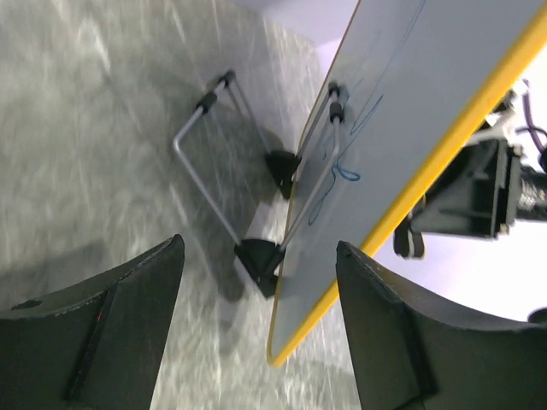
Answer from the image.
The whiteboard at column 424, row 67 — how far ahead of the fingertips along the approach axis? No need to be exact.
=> Approximately 0.07 meters.
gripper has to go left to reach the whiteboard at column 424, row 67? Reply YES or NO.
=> NO
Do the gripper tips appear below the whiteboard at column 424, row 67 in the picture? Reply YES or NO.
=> YES.
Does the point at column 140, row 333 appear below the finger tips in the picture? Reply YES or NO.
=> YES.
